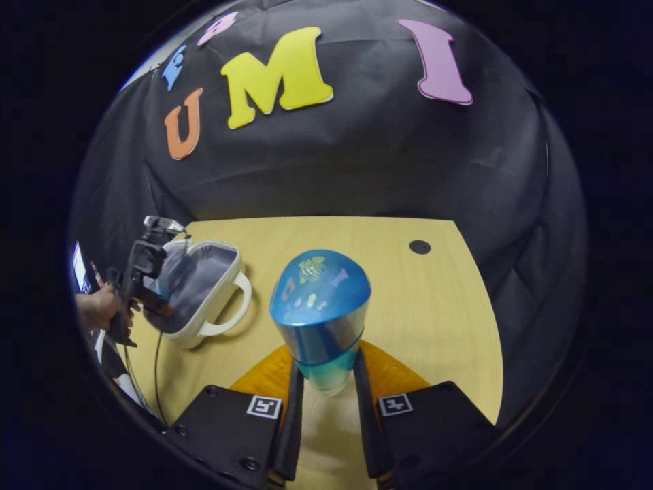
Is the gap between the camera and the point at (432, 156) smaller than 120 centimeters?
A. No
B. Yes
B
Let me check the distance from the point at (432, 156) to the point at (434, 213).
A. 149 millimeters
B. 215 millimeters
B
